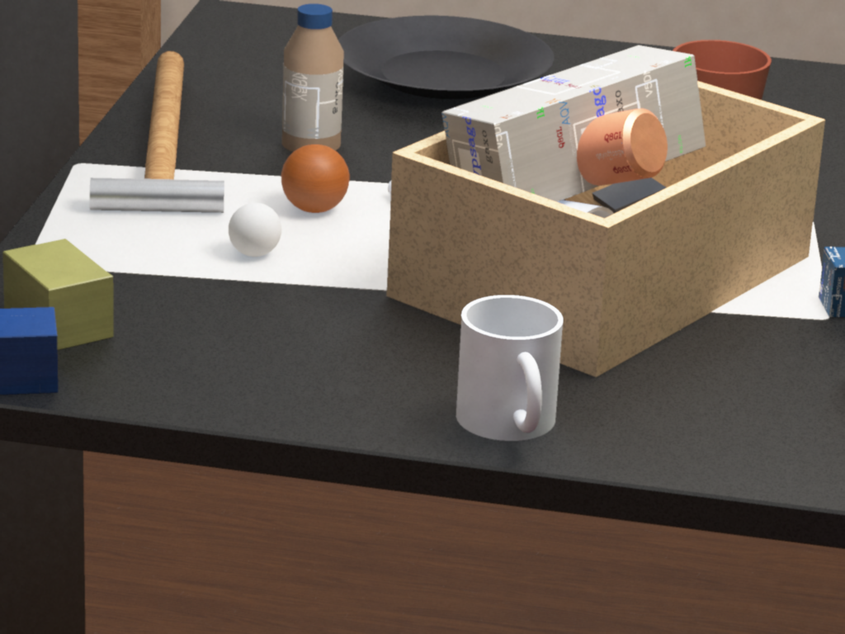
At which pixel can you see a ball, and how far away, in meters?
[315, 178], 2.145 meters

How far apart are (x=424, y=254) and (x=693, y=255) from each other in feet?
0.670

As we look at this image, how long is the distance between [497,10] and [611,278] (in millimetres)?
2797

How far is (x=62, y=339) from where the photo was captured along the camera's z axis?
6.333 ft

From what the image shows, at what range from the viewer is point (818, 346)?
6.550 feet

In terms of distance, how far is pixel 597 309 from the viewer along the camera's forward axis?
191.0cm

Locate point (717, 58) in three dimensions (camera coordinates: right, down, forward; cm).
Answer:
(26.0, -22.8, 231.8)

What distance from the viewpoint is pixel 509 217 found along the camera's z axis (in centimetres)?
193.5

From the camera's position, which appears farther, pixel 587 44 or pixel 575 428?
pixel 587 44

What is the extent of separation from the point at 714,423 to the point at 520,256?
0.194 metres

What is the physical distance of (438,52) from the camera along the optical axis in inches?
99.92

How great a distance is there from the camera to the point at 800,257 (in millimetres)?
2134

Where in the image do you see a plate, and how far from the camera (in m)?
[445, 55], 2.530 m

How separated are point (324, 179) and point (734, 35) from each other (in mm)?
2742

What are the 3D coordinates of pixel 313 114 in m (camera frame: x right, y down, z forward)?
(-0.094, -0.176, 2.282)

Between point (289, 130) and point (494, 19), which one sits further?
point (494, 19)

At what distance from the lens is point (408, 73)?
248.3 centimetres

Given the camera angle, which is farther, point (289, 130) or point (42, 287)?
point (289, 130)

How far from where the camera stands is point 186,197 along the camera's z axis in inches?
84.82
